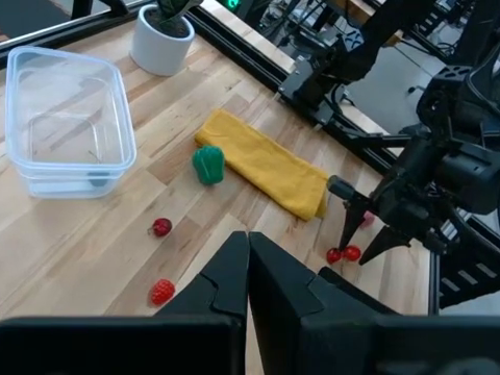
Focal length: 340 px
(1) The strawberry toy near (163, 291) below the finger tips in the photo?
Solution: yes
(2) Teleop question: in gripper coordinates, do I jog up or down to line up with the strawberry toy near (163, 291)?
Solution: down
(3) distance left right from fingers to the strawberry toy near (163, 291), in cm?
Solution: left 7.4 centimetres
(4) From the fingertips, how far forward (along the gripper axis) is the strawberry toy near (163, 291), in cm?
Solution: about 20.7 centimetres
